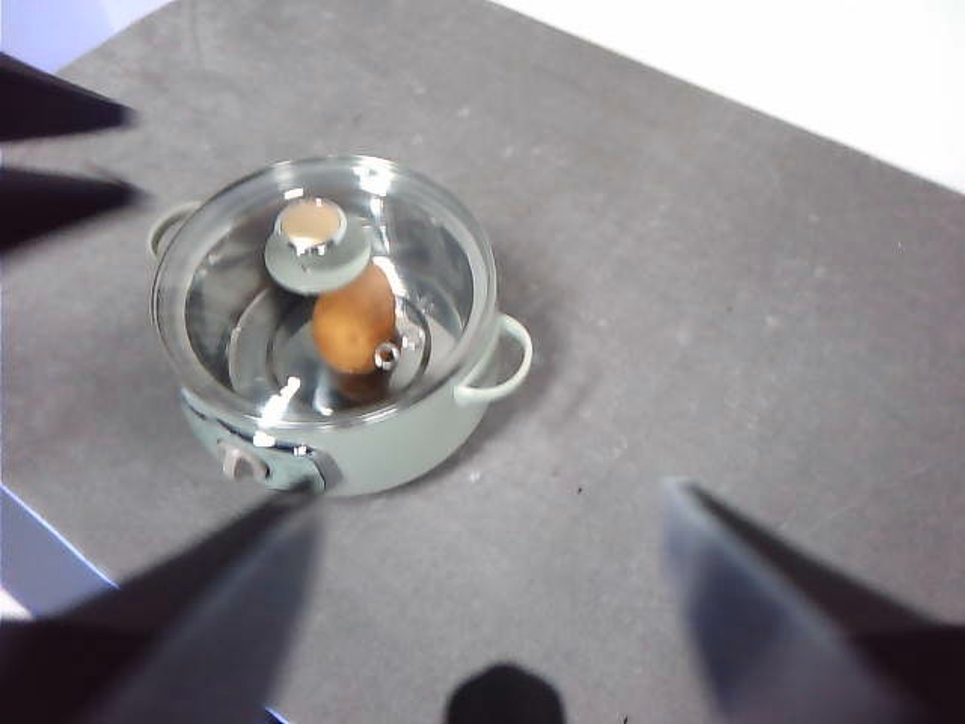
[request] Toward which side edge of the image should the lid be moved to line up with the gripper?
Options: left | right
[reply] right
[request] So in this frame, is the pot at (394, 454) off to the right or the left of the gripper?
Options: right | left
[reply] left
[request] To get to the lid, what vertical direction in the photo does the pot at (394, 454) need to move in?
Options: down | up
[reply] up
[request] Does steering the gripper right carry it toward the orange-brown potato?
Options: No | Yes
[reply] No
